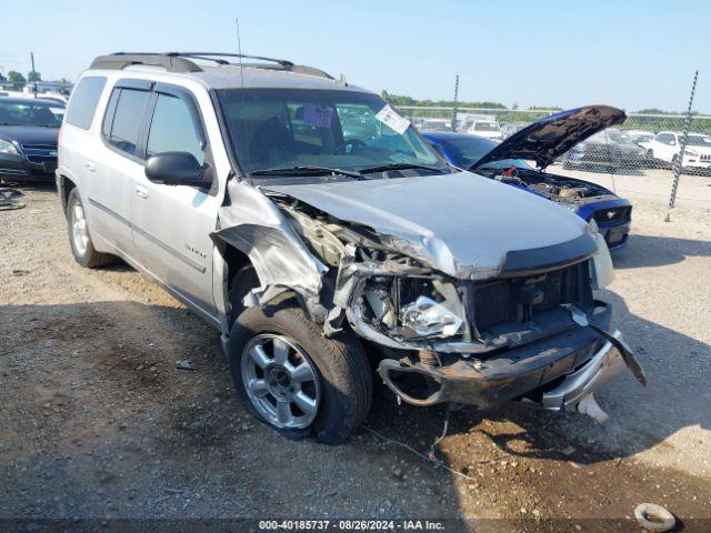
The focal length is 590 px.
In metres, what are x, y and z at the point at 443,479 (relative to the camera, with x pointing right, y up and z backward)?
(0.47, -1.12, -3.08)

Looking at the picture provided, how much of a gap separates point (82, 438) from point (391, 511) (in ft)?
5.80

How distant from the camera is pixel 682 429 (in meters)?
3.69

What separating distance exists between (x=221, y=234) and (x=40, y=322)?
235cm

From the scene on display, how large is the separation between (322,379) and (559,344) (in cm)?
123

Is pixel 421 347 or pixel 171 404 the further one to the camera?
pixel 171 404

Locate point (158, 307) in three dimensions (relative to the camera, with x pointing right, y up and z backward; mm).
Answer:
(-1737, -357, -5152)

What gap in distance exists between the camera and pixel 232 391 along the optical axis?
3.81 meters

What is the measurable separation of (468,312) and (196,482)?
1.61 m

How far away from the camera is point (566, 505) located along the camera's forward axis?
2957 mm

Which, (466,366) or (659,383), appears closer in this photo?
(466,366)

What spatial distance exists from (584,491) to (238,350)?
6.71 ft

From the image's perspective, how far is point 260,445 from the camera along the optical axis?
10.7ft

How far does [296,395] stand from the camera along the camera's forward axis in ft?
10.6

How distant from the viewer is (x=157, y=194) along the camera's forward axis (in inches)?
159

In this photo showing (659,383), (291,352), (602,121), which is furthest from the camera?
(602,121)

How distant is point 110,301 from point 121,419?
6.62 feet

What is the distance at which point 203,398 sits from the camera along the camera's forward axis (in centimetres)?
372

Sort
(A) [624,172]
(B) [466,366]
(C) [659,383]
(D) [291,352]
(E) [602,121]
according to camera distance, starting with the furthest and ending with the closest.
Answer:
(A) [624,172] > (E) [602,121] > (C) [659,383] > (D) [291,352] > (B) [466,366]

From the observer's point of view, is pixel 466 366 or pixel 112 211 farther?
pixel 112 211

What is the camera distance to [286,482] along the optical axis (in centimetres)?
298

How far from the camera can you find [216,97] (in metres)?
3.80

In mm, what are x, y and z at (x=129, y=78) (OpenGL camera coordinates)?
(-1836, 1529, -4750)
